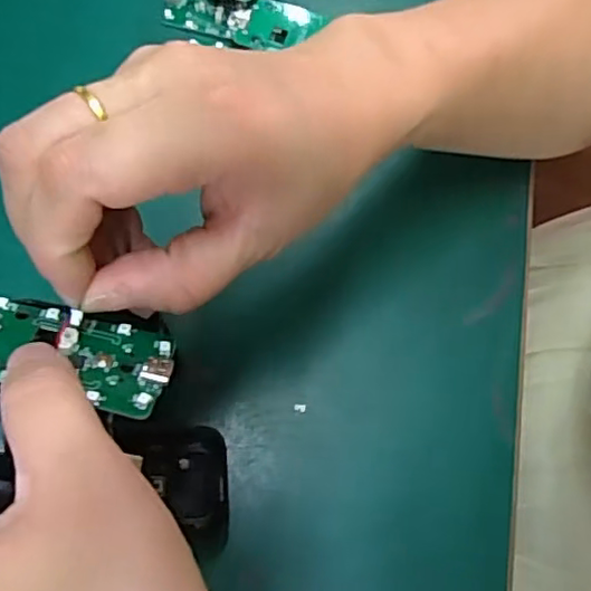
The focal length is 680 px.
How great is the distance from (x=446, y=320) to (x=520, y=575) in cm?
11.3

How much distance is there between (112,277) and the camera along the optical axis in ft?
0.604

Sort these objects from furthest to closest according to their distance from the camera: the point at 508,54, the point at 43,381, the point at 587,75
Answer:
1. the point at 587,75
2. the point at 508,54
3. the point at 43,381

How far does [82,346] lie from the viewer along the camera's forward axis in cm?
19.3

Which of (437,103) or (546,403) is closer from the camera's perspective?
(437,103)

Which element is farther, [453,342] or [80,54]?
[80,54]

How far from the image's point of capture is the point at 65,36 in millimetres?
363

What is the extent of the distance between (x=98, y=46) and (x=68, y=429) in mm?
283

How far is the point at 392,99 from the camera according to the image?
0.708 ft

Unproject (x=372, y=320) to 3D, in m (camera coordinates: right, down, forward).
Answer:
(0.035, 0.011, 0.312)

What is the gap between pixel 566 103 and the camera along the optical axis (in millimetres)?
283

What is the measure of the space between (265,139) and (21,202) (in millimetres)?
63

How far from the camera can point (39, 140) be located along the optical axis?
0.161 m

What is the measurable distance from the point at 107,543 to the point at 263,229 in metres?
0.093

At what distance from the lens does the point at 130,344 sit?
0.645 ft

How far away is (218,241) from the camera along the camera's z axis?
0.191 m

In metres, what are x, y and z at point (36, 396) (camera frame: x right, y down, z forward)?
(-0.059, 0.023, 0.152)

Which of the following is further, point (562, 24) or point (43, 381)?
point (562, 24)

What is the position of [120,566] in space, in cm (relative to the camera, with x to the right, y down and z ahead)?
(-3.6, 5.5, 13.5)

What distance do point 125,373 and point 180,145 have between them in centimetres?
6.8

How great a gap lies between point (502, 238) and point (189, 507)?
18.2 centimetres

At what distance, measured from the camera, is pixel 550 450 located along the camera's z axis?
11.56 inches

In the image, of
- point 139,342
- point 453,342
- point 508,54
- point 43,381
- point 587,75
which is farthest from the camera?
point 453,342
